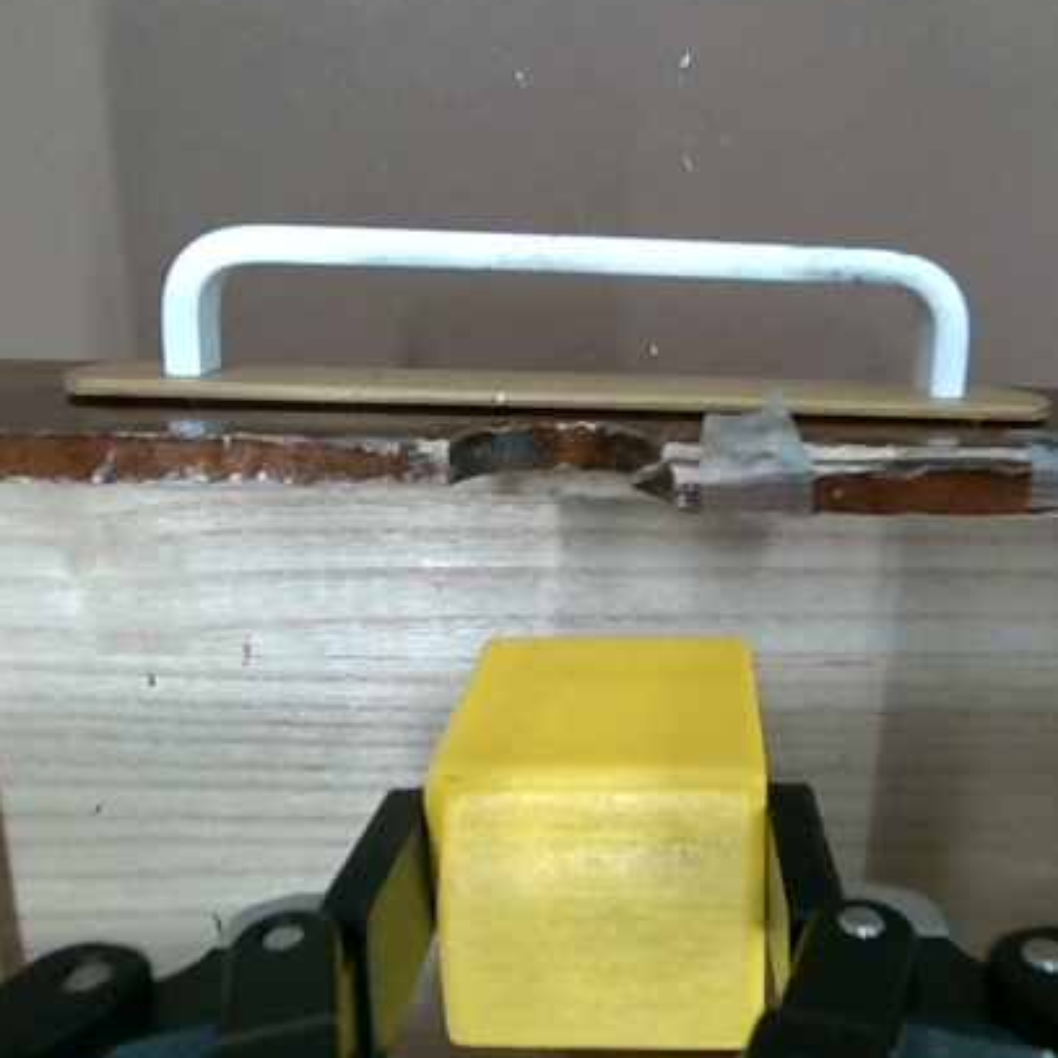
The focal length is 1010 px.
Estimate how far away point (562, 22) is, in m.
0.323
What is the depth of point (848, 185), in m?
0.347
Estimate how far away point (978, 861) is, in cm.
28.3
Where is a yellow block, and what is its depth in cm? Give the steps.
Position in the image: (599, 843)
Edge pixels: (430, 843), (773, 843)
Size in pixels = 773 - 430 = 343 px
Real size ≈ 5.0 cm
Distance = focal length * real size / size in pixels = 1010 * 5.0 / 343 = 14.7 cm
